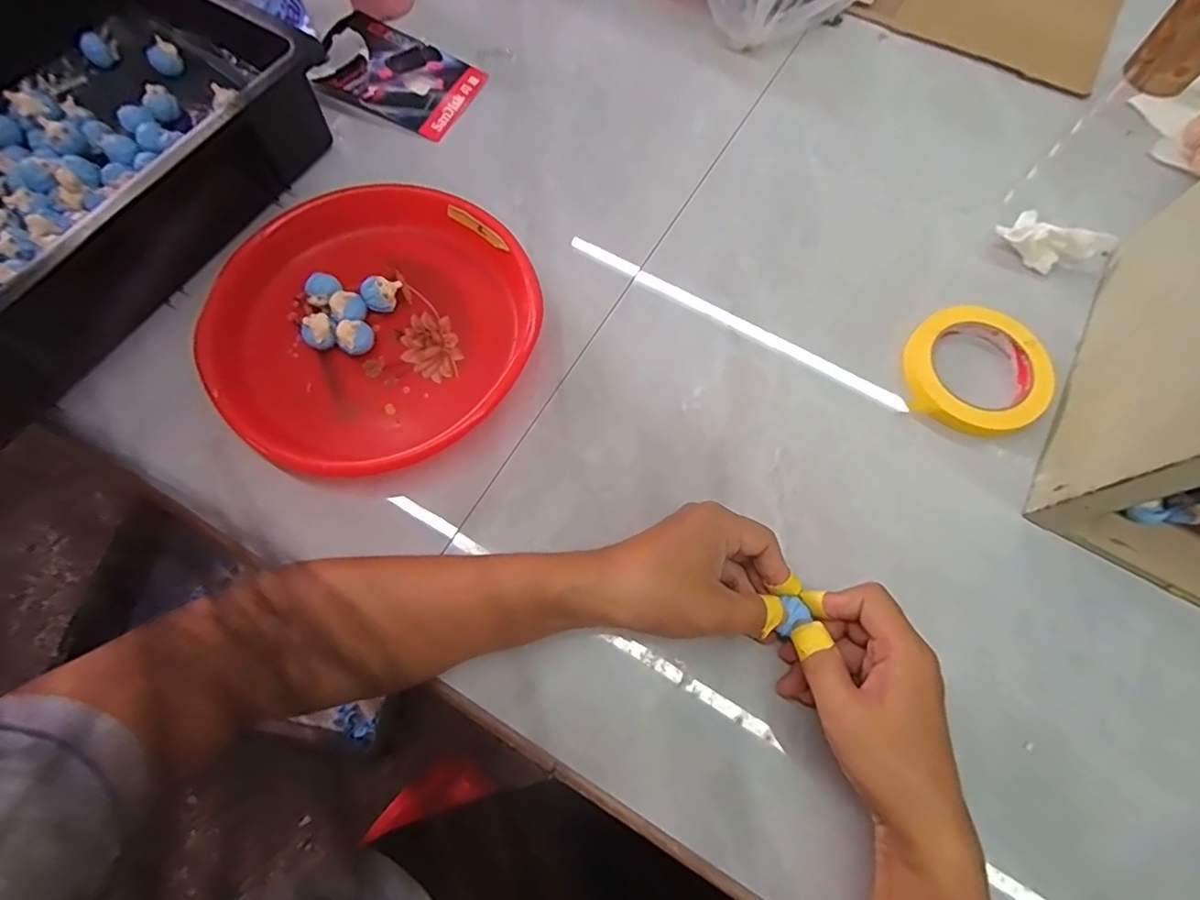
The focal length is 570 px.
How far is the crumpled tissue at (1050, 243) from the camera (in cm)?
49.5
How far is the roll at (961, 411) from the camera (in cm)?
45.6
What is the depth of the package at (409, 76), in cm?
56.3
